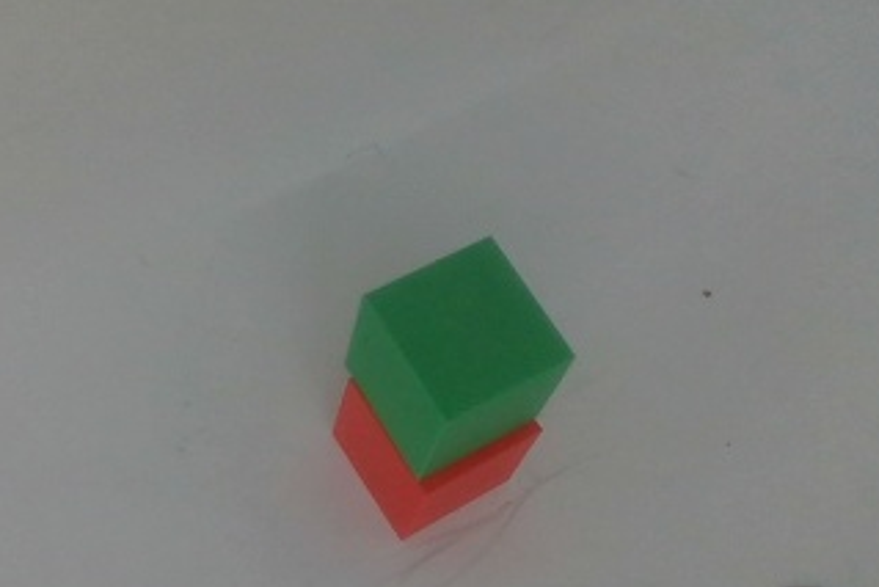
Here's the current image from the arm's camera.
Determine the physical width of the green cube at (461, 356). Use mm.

65 mm

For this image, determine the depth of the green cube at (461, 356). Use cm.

37.9 cm

